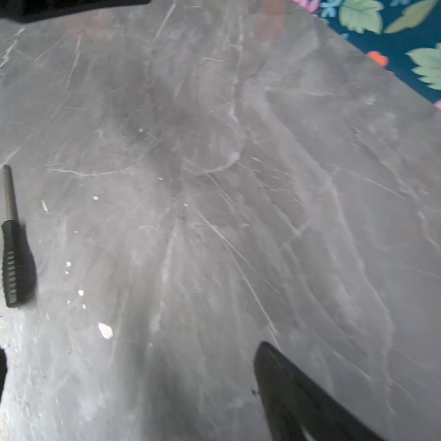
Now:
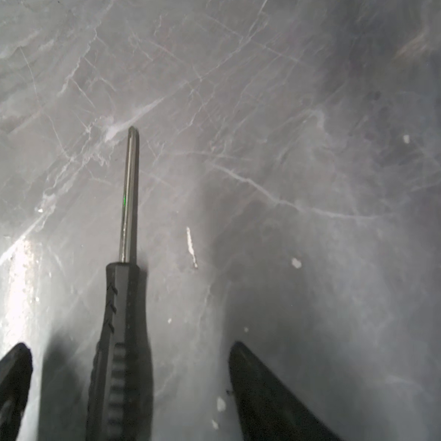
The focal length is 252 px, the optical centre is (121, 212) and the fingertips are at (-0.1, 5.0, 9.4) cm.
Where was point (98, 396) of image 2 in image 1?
[4, 276]
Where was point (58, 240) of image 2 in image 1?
out of view
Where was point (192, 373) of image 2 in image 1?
[53, 257]
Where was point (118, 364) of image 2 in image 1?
[11, 257]
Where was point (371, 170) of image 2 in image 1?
[126, 148]
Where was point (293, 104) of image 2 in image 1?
[87, 130]
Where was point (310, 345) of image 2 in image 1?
[105, 227]
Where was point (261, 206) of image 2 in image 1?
[76, 179]
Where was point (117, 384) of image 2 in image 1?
[11, 269]
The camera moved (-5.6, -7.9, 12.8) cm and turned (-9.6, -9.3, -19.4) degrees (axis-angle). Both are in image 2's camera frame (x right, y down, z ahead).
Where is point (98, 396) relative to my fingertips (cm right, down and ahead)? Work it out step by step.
Match in image 1: (4, 276)
Lens distortion: small
Without the rotation = (4, 276) rotated by (9.6, 9.3, 19.4) degrees = (45, 198)
Disparity in y = 198 - 396 = -198 px
Pixels from centre = 198 - 212 = -14 px
Depth = (focal length · move down - pixels from centre · move ahead) / disparity = (252 · (-7.9) - (-14) · 12.8) / (-198) = (-1990.8 - (-179.2)) / (-198) = -1811.6 / (-198) = 9.1 cm
Right of the camera ≈ -0.9 cm
Down from the camera ≈ 6.3 cm
From the fingertips = (right, down, depth) - fingertips = (-0.9, 6.3, 9.1) - (-0.1, 5.0, 9.4) = (-0.8, 1.3, -0.3) cm
Is that point where the fingertips would close? maybe
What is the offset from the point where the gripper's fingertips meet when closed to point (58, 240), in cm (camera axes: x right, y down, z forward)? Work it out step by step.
Match in image 1: out of view, so can't triangulate
Estimated depth ≈ 12.1 cm
Right of the camera = (x - centre x) · depth / focal length = (58 - 121) · 12.1 / 252 = -3.0 cm
Down from the camera = (y - centre y) · depth / focal length = (240 - 212) · 12.1 / 252 = 1.3 cm
From the fingertips = (right, down, depth) - fingertips = (-3.0, 1.3, 12.1) - (-0.1, 5.0, 9.4) = (-2.9, -3.7, 2.7) cm
Is that point where the fingertips would close? no
